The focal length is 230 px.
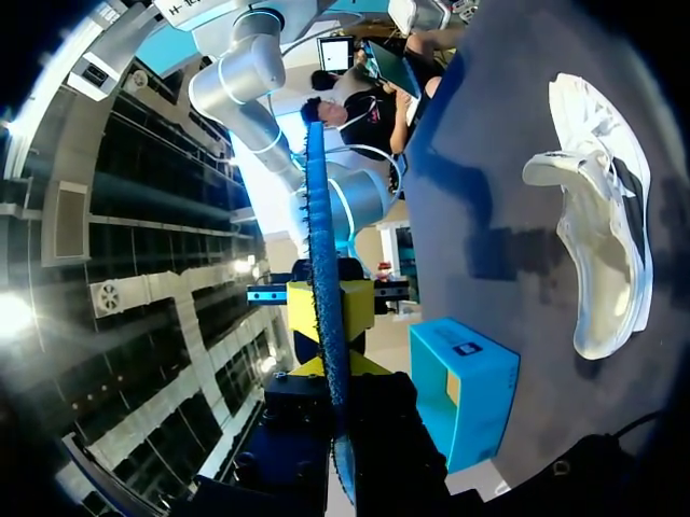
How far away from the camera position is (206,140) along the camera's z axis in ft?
15.07

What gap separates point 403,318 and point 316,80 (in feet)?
7.49

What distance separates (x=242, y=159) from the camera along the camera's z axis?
63.04 inches

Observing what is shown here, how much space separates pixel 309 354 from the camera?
202mm

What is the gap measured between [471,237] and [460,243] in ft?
0.20

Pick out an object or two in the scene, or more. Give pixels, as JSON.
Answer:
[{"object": "shoe", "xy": [603, 248]}, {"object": "insole", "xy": [321, 260]}]

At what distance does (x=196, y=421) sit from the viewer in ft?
10.70

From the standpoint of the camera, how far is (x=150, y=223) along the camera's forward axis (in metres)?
3.17

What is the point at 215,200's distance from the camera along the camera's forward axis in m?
5.08

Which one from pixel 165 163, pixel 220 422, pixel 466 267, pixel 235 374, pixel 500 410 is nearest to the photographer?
pixel 500 410

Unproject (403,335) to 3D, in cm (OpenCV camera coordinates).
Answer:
(73.4, 85.9, 257.9)

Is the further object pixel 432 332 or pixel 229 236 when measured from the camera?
pixel 229 236

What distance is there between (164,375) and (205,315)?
1794 mm

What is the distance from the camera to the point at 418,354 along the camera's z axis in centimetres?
67.0

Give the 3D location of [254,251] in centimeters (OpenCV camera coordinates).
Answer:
(-269.4, -38.4, 666.5)

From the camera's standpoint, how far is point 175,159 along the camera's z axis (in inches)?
145.71

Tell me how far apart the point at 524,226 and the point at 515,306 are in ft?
0.49

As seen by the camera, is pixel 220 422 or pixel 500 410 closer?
pixel 500 410
